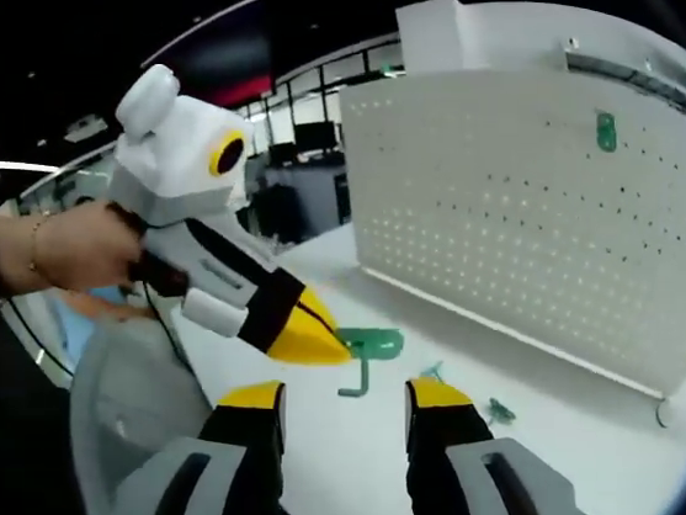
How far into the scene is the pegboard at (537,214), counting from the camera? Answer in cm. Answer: 25.3 cm
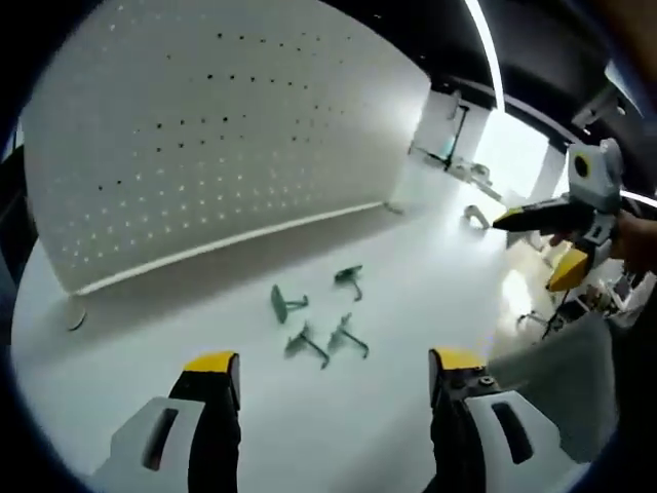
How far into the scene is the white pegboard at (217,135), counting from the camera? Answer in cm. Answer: 19.6 cm
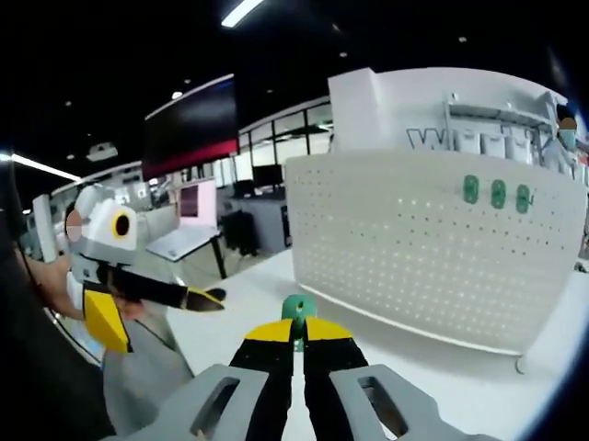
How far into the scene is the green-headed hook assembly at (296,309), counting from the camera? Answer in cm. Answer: 12.2 cm
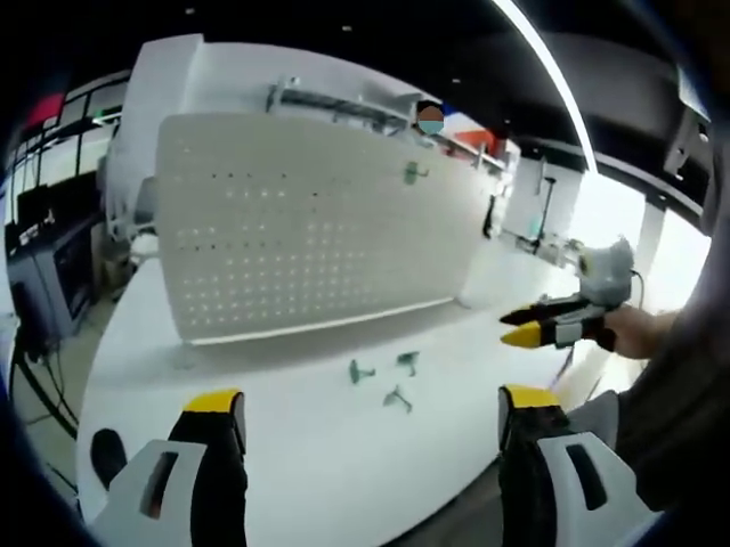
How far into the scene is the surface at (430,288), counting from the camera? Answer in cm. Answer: 60.7 cm
